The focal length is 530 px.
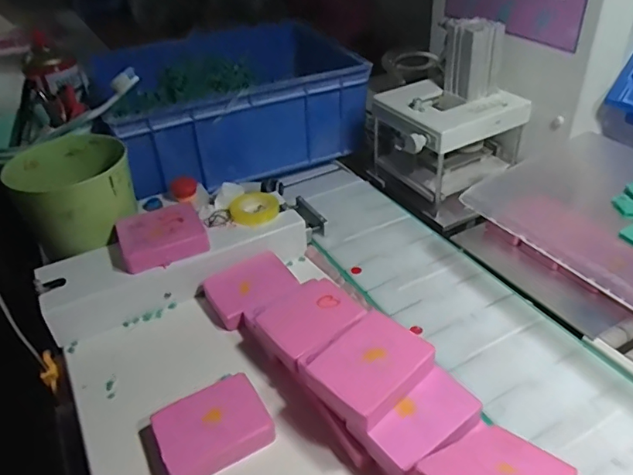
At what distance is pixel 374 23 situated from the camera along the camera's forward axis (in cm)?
133.8

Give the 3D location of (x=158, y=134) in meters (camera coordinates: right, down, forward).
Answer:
(-0.184, -0.119, 0.617)

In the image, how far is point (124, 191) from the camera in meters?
0.530

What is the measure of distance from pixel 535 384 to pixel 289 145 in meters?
0.424

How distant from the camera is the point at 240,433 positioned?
0.375 m

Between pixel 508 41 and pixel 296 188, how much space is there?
1.009 ft

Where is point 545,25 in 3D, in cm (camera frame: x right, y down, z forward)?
(24.1, -22.3, 55.7)

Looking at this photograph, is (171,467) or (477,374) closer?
(171,467)

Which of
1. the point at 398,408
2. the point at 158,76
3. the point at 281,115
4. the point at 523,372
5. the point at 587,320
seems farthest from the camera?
the point at 158,76

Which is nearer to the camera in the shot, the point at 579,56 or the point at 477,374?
the point at 477,374

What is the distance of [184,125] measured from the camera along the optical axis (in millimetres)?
617

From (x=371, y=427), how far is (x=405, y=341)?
0.067 metres

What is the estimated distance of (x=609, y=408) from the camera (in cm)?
38.8

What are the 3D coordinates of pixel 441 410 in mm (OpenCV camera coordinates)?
(84, 117, 357)

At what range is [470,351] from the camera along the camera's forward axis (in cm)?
43.7

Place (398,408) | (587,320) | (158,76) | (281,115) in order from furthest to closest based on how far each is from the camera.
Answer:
(158,76)
(281,115)
(587,320)
(398,408)

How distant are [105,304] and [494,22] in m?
0.492

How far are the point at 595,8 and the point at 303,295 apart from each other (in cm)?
38.9

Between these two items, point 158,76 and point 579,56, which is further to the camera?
point 158,76

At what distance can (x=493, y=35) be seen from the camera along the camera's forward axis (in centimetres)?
57.6

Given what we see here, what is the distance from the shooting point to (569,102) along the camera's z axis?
0.564 meters

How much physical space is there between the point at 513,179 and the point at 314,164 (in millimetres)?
307

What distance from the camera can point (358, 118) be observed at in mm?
721
